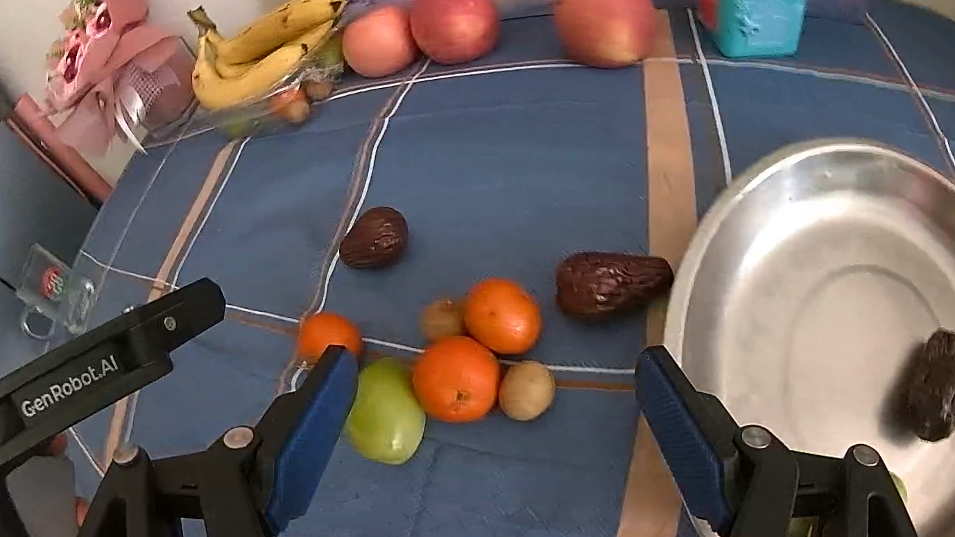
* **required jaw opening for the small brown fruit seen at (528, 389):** 0.024 meters.
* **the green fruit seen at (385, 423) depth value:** 0.170 meters.
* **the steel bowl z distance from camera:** 0.169 meters.
